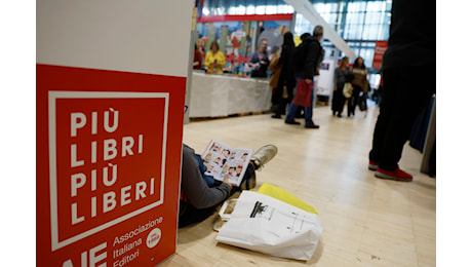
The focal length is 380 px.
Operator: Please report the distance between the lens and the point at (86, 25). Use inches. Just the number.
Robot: 51.9
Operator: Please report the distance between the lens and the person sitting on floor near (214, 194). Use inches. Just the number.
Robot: 82.3
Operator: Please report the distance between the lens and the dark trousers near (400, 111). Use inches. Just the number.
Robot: 121.4
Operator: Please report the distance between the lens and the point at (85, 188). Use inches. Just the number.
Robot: 56.0
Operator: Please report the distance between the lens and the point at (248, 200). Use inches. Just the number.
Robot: 82.4
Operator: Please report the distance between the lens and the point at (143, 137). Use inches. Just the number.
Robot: 61.5
